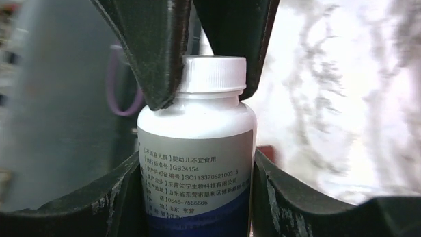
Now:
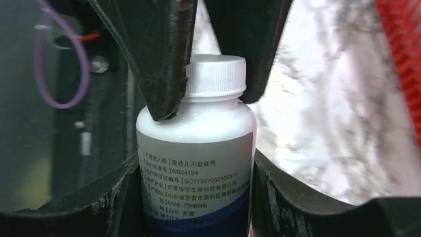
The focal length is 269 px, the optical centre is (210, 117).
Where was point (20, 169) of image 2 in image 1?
[87, 166]
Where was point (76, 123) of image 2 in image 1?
[132, 130]
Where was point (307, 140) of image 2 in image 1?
[353, 163]
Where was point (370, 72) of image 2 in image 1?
out of view
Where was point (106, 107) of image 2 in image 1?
hidden
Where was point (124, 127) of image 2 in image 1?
hidden
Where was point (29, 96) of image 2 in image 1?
[101, 104]
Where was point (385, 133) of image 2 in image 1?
out of view
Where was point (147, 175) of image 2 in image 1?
on the gripper
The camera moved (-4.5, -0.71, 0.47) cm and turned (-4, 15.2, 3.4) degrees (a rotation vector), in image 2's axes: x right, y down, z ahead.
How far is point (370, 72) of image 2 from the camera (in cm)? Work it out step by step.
Same point in image 1: out of view, so can't triangulate
Estimated depth ≈ 37.2 cm
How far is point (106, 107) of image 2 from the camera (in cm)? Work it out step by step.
Same point in image 1: hidden, so can't triangulate
Estimated depth ≈ 42.5 cm
